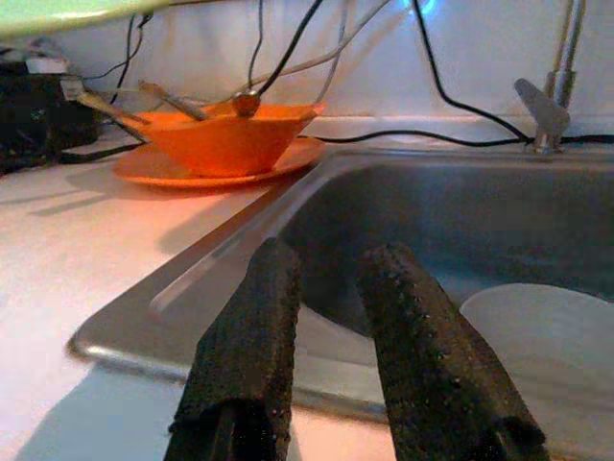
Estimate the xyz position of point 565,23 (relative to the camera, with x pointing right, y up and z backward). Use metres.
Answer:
(0.268, 0.208, -0.398)

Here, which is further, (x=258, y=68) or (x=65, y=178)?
(x=258, y=68)

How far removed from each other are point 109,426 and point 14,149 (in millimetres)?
497

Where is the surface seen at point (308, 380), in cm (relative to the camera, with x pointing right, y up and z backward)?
(0.0, -5.1, -12.4)

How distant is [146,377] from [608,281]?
47.6 centimetres

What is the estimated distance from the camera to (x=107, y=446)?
0.109m

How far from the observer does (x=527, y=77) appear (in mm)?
452

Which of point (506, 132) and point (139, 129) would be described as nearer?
point (139, 129)

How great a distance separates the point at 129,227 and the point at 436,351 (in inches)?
9.94

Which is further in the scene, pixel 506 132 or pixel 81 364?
pixel 506 132

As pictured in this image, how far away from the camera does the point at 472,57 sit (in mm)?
461

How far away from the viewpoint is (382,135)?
0.520m

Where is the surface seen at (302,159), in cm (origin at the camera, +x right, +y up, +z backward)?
(-0.5, 6.4, -38.4)

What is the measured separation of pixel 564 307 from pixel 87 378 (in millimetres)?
377

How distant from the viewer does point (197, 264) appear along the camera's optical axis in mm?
205

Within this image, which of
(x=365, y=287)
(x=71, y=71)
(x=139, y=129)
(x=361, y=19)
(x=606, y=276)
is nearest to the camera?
(x=365, y=287)

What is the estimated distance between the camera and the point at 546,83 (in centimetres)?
42.4

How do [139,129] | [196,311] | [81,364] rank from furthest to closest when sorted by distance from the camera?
[139,129], [196,311], [81,364]

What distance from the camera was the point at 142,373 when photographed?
5.24 inches

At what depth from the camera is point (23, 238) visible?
25.8cm

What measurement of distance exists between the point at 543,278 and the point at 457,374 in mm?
446

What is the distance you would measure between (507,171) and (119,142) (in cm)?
53.3

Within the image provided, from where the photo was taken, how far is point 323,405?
117 mm
